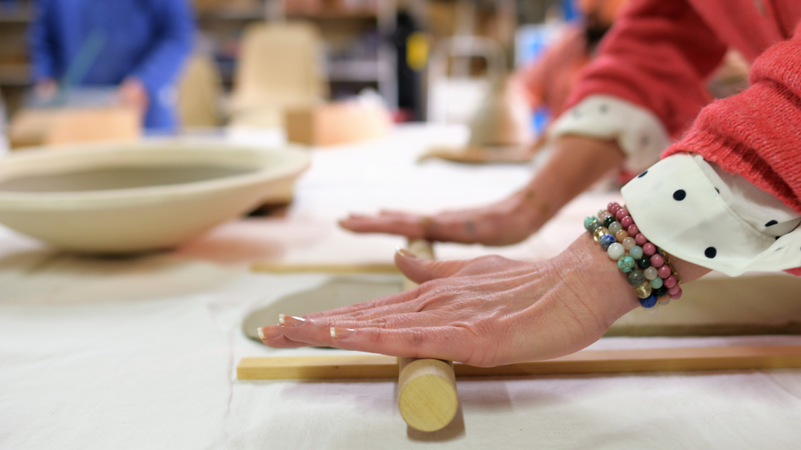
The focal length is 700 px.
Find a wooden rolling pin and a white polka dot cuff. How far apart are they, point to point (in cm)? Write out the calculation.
Wooden rolling pin: pixel (425, 376), depth: about 30.7 cm
White polka dot cuff: pixel (714, 217), depth: about 33.3 cm
Difference across the image: about 15.3 cm
Depth difference = 33.3 - 30.7 = 2.6 cm
Total distance = sqrt(difference across the image^2 + depth difference^2) = sqrt(15.3^2 + 2.6^2) = 15.5 cm
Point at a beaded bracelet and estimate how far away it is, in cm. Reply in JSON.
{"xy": [635, 256], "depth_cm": 34.6}
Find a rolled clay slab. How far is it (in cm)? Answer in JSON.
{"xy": [674, 317], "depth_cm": 41.7}
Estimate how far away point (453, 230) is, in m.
0.537
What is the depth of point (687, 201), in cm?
33.6
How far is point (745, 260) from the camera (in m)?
0.337
